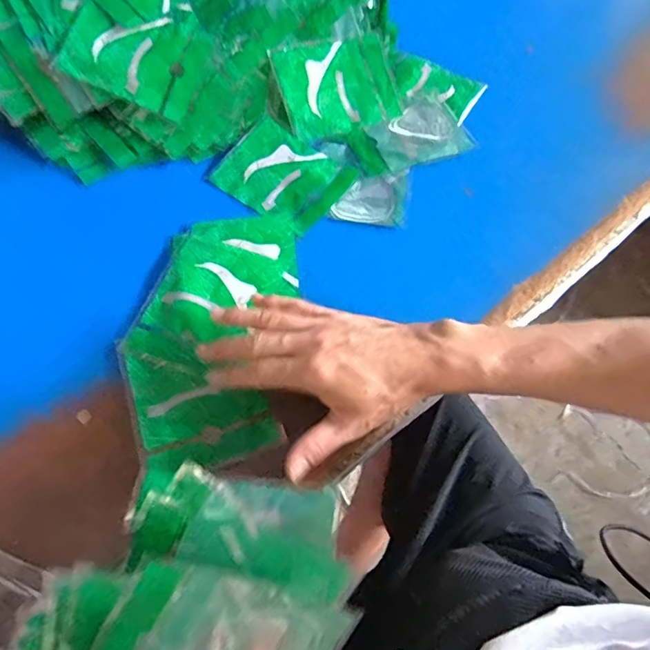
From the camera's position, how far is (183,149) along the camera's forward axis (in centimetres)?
54.4

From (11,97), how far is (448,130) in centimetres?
45.9

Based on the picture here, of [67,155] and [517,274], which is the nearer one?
[517,274]

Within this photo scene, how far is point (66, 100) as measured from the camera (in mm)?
517

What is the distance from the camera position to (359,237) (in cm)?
50.7

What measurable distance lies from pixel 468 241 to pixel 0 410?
1.446ft

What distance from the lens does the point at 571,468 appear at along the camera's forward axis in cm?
111.6

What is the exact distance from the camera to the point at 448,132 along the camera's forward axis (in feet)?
1.87

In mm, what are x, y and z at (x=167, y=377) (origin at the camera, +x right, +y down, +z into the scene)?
(-131, 44, 420)

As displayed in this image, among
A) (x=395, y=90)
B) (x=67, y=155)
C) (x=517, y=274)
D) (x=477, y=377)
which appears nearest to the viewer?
(x=477, y=377)

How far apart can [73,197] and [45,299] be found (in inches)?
4.74

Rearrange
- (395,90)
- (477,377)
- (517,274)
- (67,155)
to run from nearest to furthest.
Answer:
(477,377) < (517,274) < (67,155) < (395,90)

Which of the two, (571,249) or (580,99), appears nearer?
(571,249)

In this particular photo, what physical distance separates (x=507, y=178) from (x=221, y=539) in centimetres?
45.4

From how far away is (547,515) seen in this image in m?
0.57

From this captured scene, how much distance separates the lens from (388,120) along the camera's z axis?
1.909ft

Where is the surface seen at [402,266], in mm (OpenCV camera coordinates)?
(75, -56, 488)

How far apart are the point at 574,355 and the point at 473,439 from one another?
314 mm

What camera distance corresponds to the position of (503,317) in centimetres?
46.6

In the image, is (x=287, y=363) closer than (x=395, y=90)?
Yes

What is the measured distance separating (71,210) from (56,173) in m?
0.05

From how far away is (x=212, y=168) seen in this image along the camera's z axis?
21.20 inches

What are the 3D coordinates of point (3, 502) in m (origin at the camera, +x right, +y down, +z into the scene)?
(-0.230, 0.127, 0.361)
